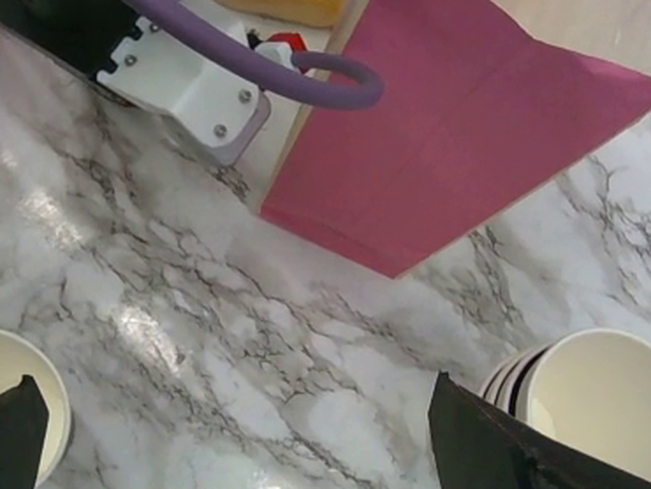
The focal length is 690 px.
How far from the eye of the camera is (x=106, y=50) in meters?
0.326

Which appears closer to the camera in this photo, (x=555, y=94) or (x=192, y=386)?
(x=555, y=94)

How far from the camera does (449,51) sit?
0.260 m

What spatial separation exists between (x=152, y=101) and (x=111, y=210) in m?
0.175

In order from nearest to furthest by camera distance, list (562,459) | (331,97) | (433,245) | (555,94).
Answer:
(562,459) → (331,97) → (555,94) → (433,245)

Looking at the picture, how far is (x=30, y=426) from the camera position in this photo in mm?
134

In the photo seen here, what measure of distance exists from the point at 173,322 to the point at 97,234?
0.261ft

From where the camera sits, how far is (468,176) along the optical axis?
334 mm

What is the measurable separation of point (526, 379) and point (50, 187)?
12.98 inches

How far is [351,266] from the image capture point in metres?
0.487

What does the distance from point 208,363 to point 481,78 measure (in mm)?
263

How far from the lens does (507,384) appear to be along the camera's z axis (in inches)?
13.32

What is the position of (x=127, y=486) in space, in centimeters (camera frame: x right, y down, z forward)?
(-12.4, 15.1, 41.2)

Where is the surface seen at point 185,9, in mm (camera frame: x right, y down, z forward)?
(-37, -61, 184)

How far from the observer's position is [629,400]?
0.341 meters

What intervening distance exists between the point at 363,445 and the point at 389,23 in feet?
0.935

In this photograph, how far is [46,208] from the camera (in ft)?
1.500

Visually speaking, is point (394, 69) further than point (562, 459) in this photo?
Yes

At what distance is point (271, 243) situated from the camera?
1.579ft

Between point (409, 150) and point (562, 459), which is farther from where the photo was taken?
point (409, 150)

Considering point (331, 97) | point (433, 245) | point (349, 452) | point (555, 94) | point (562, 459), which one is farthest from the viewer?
point (349, 452)

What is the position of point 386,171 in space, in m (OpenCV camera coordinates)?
(0.030, -0.036, 0.357)

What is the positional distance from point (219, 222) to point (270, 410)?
13.4 cm
